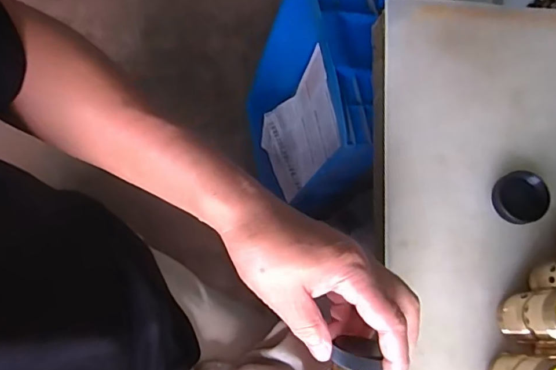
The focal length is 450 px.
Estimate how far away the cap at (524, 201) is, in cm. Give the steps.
Endpoints: (491, 197), (550, 197)
Physical size ≈ 5.2 cm
Size in pixels = 550 − 491 = 59 px
Distance from the camera = focal length × physical size ÷ size in pixels = 450 × 5.2 ÷ 59 = 39.7 cm
